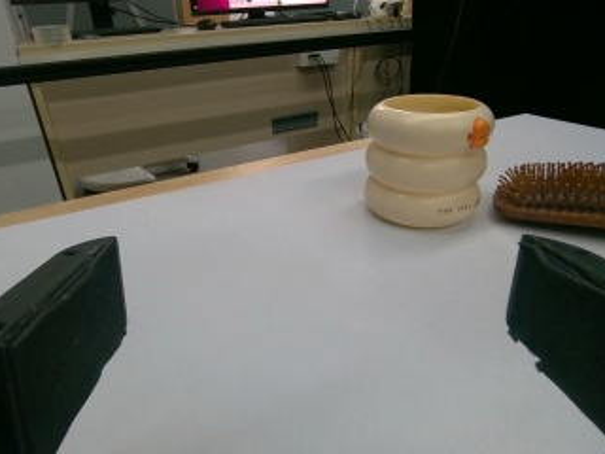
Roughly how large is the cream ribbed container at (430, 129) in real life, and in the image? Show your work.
True size ≈ 9.9 cm
Edges: (365, 160), (486, 160)
Size in the image = 486 − 365 = 121 px
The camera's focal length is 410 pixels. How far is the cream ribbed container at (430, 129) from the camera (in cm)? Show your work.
Depth = focal length × true size / size in the image = 410 × 9.9 / 121 = 33.5 cm
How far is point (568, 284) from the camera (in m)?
0.075
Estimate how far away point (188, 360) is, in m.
0.238
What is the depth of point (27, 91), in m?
1.223
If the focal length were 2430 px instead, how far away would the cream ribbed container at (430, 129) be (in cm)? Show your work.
Depth = focal length × true size / size in the image = 2430 × 9.9 / 121 = 198.8 cm
